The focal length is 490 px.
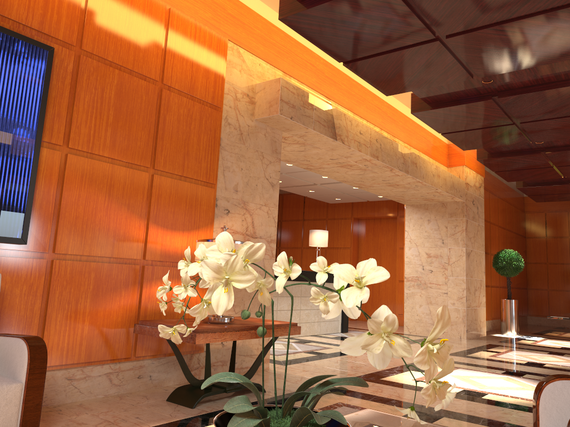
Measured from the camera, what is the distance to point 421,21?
14.2 ft

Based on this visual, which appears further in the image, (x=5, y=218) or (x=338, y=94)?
(x=338, y=94)

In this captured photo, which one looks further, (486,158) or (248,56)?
(486,158)

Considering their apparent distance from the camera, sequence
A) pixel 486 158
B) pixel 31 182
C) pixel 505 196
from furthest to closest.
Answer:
pixel 505 196
pixel 486 158
pixel 31 182

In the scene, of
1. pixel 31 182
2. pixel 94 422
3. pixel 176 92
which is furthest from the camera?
pixel 176 92

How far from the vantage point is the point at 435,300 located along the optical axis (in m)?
10.1

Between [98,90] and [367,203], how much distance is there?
9771 millimetres

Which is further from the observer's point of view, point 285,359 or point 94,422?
point 285,359

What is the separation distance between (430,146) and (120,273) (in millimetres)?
7192

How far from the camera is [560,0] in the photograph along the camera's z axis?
391 cm

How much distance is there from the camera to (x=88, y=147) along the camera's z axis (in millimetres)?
3864

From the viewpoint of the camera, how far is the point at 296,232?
14.2 m

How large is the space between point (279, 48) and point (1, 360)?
14.5 feet

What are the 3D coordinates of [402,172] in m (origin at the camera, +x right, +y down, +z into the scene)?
(1.85, -0.33, 7.78)

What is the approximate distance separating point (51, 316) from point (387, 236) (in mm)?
10265

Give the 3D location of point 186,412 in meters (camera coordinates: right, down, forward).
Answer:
(-0.71, 1.59, 3.57)

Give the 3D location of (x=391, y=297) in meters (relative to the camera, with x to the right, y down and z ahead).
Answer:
(2.69, 2.63, 12.51)

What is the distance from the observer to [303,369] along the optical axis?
18.1ft

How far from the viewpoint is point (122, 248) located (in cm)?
405

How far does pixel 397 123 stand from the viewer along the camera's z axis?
8518 millimetres

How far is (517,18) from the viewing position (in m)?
4.23

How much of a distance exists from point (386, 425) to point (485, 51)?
161 inches

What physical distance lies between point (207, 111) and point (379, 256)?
8955 mm
